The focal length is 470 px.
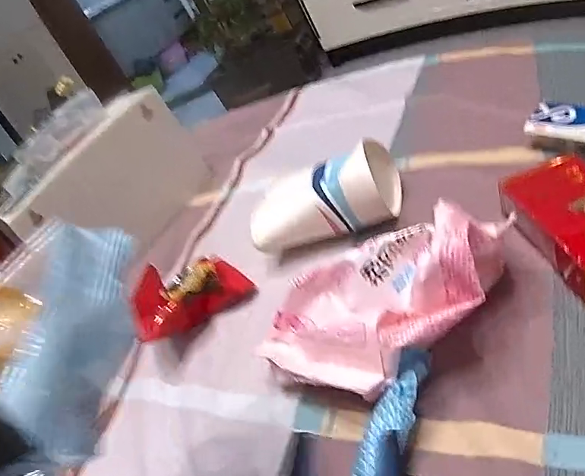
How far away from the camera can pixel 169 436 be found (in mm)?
248

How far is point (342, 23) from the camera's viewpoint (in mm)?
1737

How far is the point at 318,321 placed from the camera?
20.7cm

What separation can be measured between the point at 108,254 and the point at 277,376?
146 millimetres

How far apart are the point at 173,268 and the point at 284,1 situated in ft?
5.865

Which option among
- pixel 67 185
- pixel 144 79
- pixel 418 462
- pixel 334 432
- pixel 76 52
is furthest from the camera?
pixel 144 79

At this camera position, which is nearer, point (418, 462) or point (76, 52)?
point (418, 462)

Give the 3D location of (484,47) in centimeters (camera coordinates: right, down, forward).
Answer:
(20.0, -21.9, 45.7)

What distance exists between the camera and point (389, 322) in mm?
185

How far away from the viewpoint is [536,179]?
0.238 meters

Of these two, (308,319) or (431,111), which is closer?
(308,319)

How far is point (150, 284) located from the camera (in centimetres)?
30.8

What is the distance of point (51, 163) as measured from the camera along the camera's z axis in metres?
0.386

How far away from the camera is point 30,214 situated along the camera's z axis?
35.1 centimetres

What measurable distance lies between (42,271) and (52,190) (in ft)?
0.936

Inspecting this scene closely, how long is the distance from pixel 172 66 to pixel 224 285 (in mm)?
3511

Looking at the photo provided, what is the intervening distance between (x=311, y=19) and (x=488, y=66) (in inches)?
60.04

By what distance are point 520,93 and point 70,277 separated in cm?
37.4

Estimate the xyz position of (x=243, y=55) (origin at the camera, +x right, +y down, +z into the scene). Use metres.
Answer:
(-0.218, -0.770, 1.865)

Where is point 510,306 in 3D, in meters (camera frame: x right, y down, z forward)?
(0.107, 0.031, 0.212)

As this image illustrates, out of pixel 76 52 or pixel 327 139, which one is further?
pixel 76 52

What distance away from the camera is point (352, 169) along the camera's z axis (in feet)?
0.909

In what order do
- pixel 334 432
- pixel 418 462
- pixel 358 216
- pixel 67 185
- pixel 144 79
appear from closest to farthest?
1. pixel 418 462
2. pixel 334 432
3. pixel 358 216
4. pixel 67 185
5. pixel 144 79
